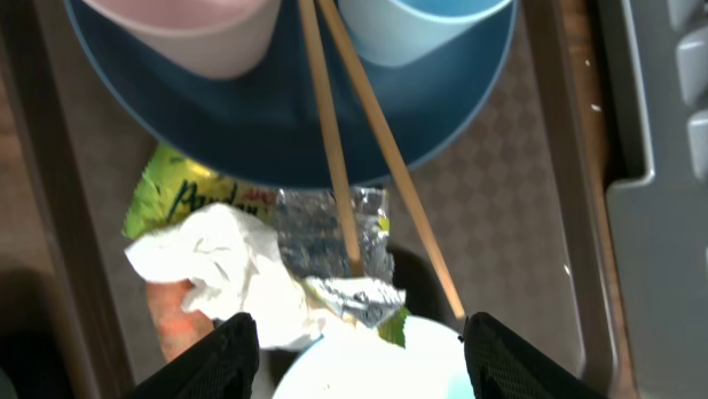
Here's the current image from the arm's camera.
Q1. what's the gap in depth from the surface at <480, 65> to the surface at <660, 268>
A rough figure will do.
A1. 3 cm

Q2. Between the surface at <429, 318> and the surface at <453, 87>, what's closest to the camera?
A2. the surface at <453, 87>

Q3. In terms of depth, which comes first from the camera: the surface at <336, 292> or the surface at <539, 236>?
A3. the surface at <336, 292>

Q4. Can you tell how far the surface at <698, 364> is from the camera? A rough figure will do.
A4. 21 cm

